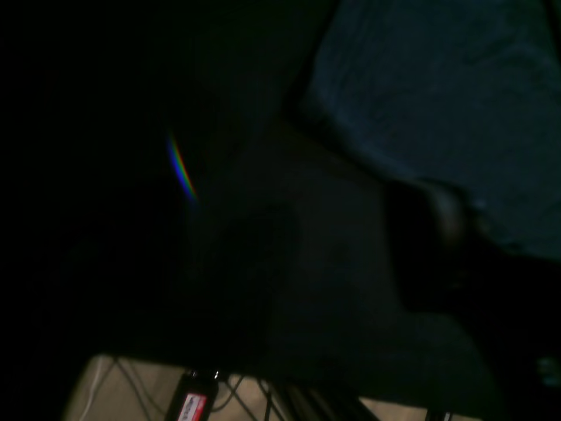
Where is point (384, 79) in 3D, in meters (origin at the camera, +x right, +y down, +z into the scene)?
(0.058, -0.072, 0.174)

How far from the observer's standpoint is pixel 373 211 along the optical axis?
17.4cm

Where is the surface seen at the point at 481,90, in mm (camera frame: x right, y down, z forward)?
(129, -77, 199)

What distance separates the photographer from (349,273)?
0.169 m

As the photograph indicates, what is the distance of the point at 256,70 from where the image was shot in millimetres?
150

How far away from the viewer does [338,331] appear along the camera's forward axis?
0.550 feet

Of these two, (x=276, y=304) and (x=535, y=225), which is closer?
(x=276, y=304)

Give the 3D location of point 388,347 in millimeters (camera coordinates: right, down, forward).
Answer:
(62, 79, 179)

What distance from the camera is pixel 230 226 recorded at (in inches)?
5.82

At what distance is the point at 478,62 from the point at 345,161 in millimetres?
118

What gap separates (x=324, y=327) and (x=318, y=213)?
0.060 meters

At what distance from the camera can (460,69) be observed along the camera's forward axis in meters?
0.192

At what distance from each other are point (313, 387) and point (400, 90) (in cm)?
16.9

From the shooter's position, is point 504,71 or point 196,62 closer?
point 196,62

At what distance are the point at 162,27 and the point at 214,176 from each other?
0.215 ft

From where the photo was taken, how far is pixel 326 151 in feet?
0.537

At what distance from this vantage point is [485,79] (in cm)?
20.0

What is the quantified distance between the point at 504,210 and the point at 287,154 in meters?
0.161

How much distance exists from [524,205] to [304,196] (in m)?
0.170

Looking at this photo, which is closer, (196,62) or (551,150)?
(196,62)

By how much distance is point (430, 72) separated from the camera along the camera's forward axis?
184 mm
